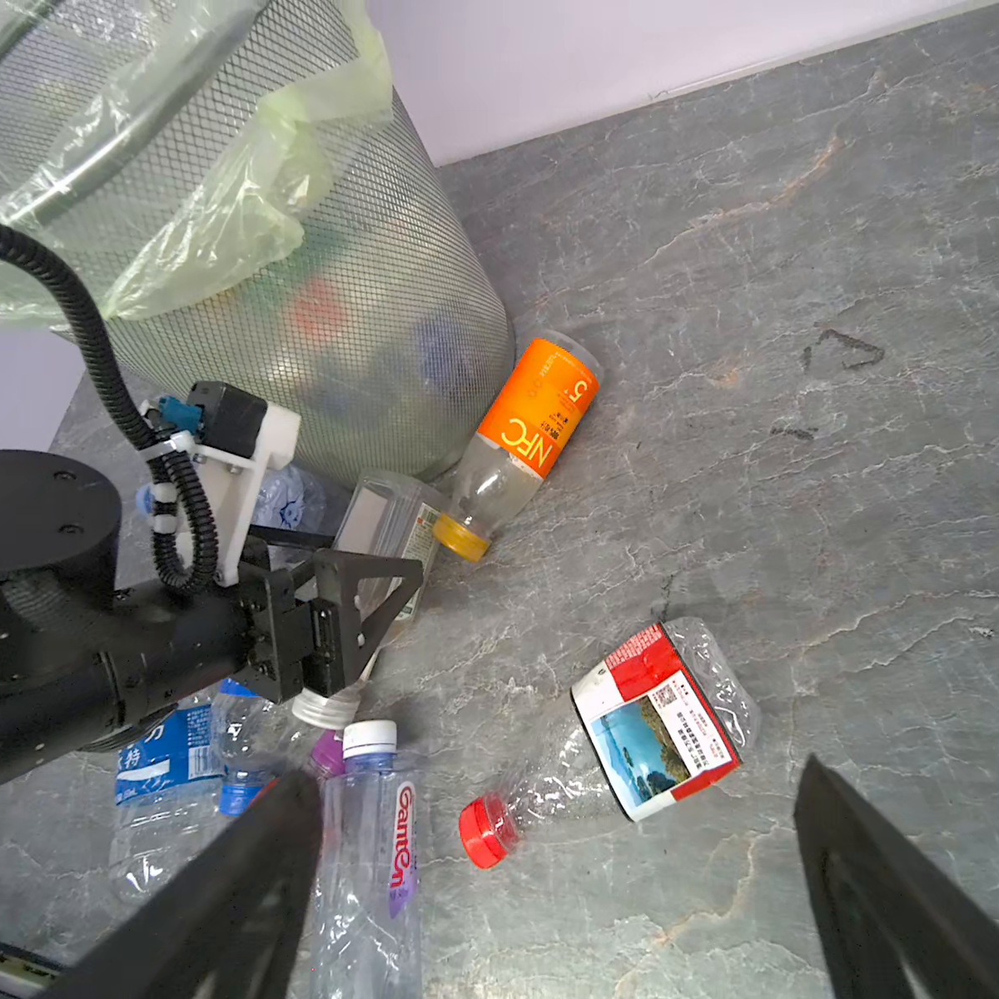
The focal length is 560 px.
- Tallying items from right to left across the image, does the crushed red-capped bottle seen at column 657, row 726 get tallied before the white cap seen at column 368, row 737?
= yes
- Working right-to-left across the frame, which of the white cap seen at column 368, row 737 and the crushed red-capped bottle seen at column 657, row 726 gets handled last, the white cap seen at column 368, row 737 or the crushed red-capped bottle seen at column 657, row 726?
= the white cap
